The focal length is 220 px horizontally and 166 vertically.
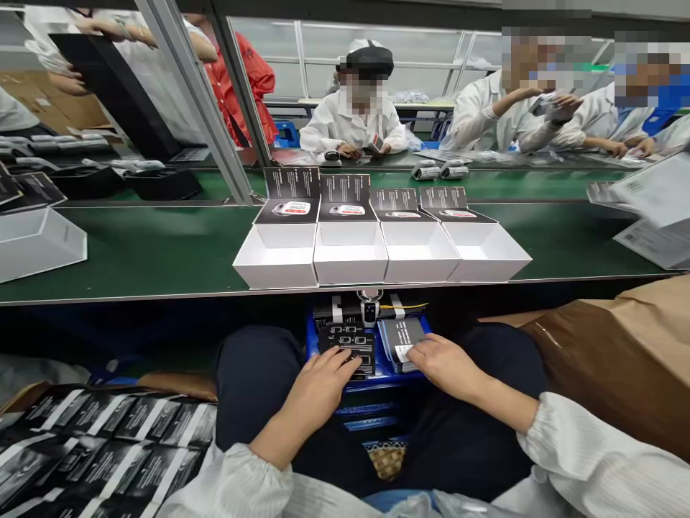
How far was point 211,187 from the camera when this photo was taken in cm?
100.9

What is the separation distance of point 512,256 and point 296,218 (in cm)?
38.9

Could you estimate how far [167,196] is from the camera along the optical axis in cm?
66.5

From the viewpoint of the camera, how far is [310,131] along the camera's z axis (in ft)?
3.591

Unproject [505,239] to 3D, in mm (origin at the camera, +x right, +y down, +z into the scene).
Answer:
(286, -46, 382)

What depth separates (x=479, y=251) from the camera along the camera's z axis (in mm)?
359

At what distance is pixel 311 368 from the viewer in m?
0.354

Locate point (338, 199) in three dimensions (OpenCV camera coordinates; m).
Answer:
(-0.014, -0.186, 0.522)

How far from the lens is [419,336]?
0.451 meters

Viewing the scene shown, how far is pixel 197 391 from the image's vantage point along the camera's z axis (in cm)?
62.5

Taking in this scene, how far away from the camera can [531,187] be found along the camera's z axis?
4.875 ft

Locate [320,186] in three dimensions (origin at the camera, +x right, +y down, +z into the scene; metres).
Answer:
(-0.055, -0.223, 0.516)

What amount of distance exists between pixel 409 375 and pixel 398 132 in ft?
4.315

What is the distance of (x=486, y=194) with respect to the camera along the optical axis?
1.459 metres
